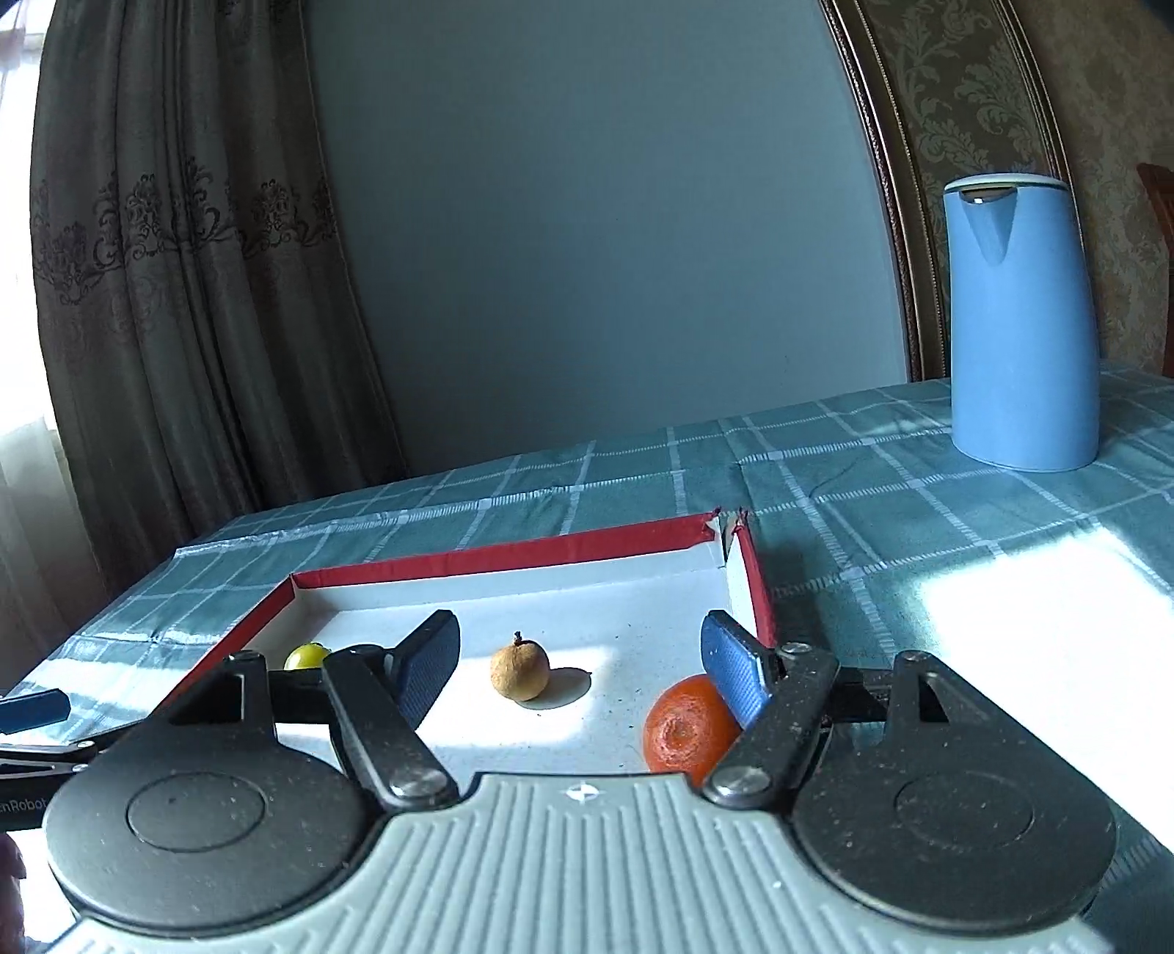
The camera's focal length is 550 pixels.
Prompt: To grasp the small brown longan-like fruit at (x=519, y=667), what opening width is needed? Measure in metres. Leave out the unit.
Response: 0.029

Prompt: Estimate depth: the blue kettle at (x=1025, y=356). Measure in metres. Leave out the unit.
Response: 0.301

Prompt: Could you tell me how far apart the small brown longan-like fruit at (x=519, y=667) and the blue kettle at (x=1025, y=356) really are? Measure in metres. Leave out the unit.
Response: 0.406

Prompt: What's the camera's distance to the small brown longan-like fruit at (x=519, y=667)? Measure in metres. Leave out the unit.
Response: 0.242

